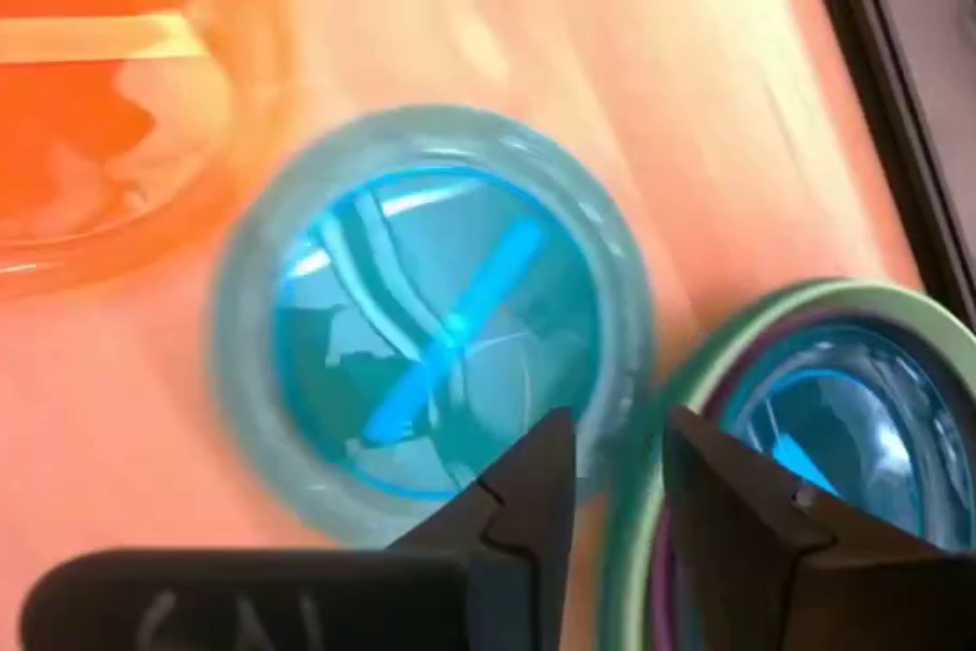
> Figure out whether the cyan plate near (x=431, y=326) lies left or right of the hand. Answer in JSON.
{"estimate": "left"}
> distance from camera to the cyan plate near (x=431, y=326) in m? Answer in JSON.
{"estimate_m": 0.211}
